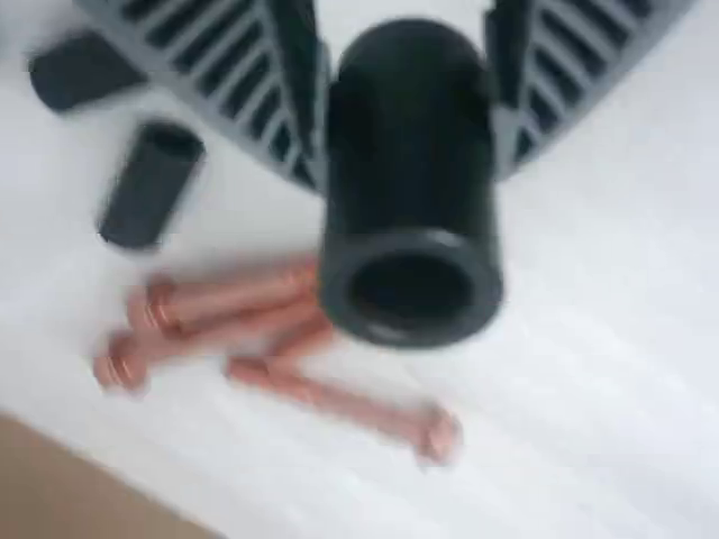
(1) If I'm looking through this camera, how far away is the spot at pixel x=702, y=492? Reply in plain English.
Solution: About 0.207 m from the camera.
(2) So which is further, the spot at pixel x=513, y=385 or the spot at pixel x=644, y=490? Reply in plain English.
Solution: The farther one is the spot at pixel x=513, y=385.
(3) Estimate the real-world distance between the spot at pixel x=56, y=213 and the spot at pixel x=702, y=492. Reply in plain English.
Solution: The distance is about 0.357 m.
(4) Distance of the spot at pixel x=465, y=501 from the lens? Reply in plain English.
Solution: 0.219 m or so.
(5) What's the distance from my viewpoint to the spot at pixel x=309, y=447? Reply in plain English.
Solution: 0.243 m.
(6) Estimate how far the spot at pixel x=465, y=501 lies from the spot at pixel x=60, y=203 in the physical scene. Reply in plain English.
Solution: That's roughly 0.276 m.
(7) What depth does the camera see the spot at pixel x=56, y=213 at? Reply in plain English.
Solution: The camera is 0.306 m from the spot at pixel x=56, y=213.
